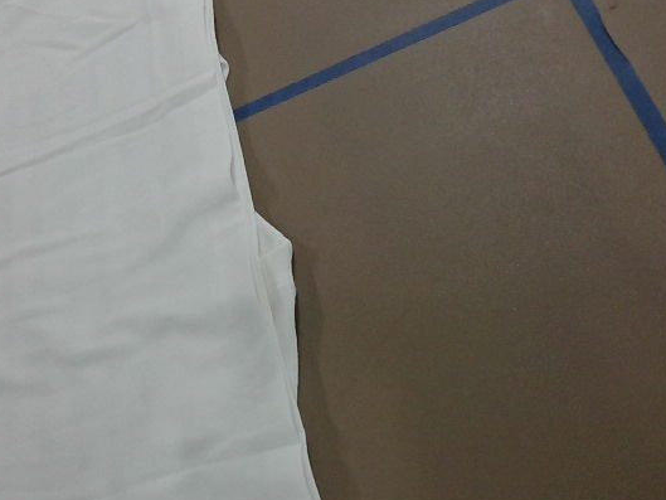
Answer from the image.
Q: So is pixel [575, 237] further from the camera than 60 cm, would you say?
A: No.
Q: Tell me if pixel [169, 233] is beyond 20 cm from the camera.
A: Yes.
Q: Taking depth into account, what's the distance between pixel [451, 343] and pixel [575, 237], in centimetres? Number only.
A: 7.9
Q: how far pixel [169, 233] from pixel [53, 280]
Give it in centimetres. Number only.
A: 8.3
